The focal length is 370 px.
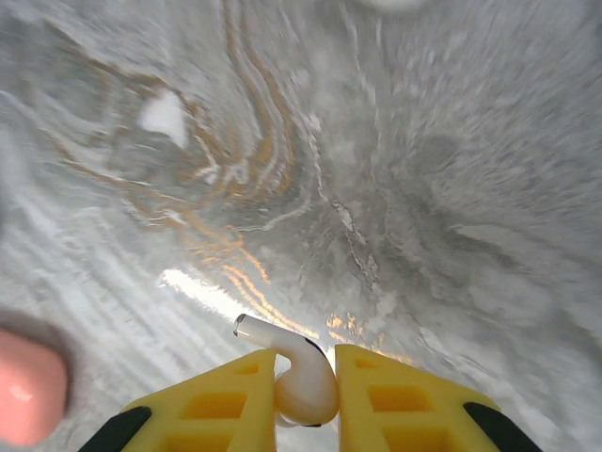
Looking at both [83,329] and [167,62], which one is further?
[83,329]

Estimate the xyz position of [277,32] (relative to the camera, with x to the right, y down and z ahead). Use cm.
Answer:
(-0.8, -6.5, 12.2)

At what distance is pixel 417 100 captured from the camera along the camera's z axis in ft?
0.37

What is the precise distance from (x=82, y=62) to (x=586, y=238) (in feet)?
0.61

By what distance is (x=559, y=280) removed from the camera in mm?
109

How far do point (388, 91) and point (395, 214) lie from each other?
0.127ft

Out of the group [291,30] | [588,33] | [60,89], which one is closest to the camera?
[588,33]

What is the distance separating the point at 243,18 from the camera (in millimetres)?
124

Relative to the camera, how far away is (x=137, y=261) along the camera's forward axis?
0.491 feet

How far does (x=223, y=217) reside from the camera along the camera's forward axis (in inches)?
5.37

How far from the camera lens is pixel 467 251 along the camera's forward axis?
11.5 centimetres

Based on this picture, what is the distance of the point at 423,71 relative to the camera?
111mm

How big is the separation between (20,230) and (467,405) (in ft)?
0.62

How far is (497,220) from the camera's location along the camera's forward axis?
4.38 inches

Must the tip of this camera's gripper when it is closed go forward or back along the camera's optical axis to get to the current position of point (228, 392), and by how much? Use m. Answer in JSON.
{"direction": "back", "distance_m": 0.022}

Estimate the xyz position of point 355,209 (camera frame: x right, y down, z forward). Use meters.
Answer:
(0.018, -0.006, 0.123)

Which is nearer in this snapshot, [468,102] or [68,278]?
[468,102]

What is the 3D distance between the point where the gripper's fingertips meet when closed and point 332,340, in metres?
0.04

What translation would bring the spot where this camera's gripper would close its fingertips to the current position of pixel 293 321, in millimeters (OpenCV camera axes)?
(-4, -1, 41)

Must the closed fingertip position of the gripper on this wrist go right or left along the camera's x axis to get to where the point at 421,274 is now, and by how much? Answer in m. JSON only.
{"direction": "right", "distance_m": 0.038}

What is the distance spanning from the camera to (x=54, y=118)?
152mm

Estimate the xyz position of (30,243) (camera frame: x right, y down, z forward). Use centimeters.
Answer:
(-12.3, 0.8, 16.5)

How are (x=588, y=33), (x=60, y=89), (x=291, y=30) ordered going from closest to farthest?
(x=588, y=33)
(x=291, y=30)
(x=60, y=89)

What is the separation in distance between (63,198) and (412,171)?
0.14 metres

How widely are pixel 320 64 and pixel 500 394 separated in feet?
0.40

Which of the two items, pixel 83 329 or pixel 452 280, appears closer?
pixel 452 280

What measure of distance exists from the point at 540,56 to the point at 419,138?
0.04 meters
